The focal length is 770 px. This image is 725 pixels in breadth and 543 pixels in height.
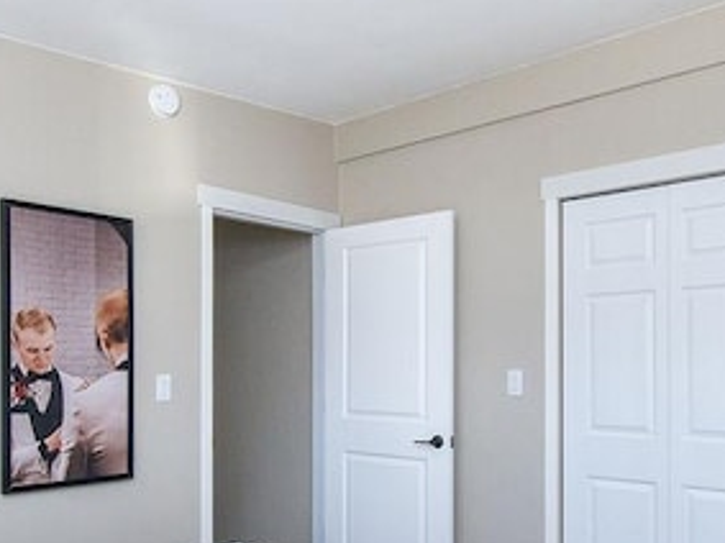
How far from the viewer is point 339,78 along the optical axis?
3583 millimetres

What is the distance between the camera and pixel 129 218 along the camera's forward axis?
3303mm

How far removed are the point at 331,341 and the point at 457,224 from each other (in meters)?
0.90

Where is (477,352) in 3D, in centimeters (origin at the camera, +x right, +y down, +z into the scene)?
(53, 39, 360)

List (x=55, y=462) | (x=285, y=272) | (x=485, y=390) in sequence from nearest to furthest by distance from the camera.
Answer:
(x=55, y=462) → (x=485, y=390) → (x=285, y=272)

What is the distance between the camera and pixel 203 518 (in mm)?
3385

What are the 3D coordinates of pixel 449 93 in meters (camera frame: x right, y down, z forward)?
(0.40, -0.82, 3.77)

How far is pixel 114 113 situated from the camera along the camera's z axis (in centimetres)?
333

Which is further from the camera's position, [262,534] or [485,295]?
[262,534]

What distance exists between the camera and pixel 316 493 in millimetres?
4036

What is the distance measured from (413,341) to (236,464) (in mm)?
1691

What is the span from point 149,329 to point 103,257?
37cm

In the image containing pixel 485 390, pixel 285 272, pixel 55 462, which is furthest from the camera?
pixel 285 272

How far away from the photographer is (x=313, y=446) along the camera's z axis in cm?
407

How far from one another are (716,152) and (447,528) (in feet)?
6.30

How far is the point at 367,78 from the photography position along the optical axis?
11.8 ft

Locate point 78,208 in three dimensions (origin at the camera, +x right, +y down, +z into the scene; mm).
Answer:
(-1168, -246, 3155)

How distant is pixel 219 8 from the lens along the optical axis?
9.41 ft

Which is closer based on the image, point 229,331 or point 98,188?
point 98,188

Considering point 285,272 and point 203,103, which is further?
point 285,272

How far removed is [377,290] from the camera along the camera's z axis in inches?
152

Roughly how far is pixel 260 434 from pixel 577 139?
2433 mm

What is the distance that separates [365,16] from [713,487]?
220 cm
